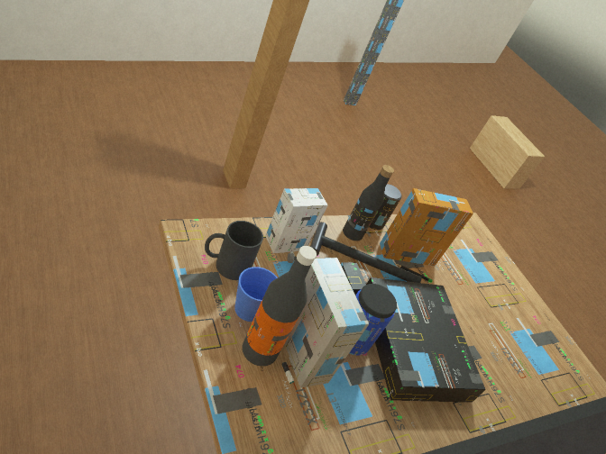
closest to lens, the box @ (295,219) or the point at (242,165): box @ (295,219)
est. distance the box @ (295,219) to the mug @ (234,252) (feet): 0.6
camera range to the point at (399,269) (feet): 4.5
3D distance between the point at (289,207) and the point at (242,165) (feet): 5.0
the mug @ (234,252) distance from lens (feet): 3.8
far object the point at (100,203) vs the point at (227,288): point at (100,203)
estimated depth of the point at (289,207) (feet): 4.0
